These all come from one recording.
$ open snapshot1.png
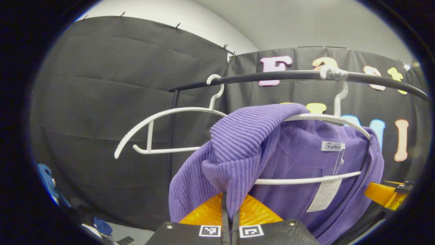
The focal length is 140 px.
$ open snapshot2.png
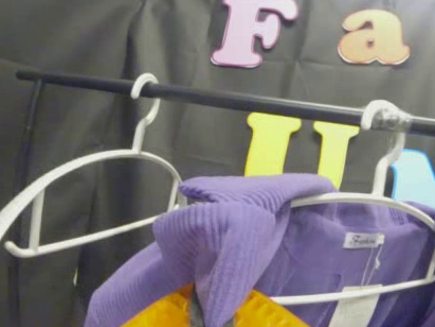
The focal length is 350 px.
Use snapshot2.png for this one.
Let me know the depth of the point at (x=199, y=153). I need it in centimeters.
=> ~104.8 centimetres
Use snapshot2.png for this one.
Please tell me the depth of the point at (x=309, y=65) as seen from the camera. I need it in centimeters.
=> ~98.2 centimetres
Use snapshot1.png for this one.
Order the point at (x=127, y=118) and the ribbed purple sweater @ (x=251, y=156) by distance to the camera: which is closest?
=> the ribbed purple sweater @ (x=251, y=156)
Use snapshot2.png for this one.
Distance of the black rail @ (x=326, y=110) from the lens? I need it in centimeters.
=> ~30.2 centimetres
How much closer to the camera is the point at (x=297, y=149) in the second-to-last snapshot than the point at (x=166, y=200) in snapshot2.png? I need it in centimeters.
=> 86.9 centimetres
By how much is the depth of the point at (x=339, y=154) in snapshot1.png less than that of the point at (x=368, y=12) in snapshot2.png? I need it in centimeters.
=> 80.8 centimetres
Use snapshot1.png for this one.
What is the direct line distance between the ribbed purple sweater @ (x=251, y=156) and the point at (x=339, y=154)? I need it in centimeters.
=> ~15.7 centimetres
